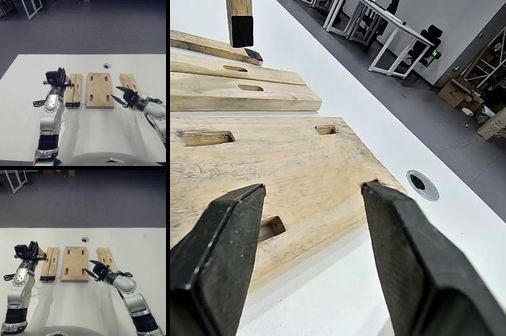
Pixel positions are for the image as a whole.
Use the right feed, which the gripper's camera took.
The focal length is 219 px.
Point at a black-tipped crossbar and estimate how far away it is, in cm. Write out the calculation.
Pixel: (238, 4)
Opposite edges: (228, 19), (252, 17)
Size in pixels = √((252 − 228)² + (19 − 17)²) = 24 px
True size ≈ 2.5 cm
Distance = focal length × true size / size in pixels = 219 × 2.5 / 24 = 22.8 cm
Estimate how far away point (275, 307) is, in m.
0.148
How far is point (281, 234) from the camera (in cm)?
15.3
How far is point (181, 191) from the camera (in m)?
0.143
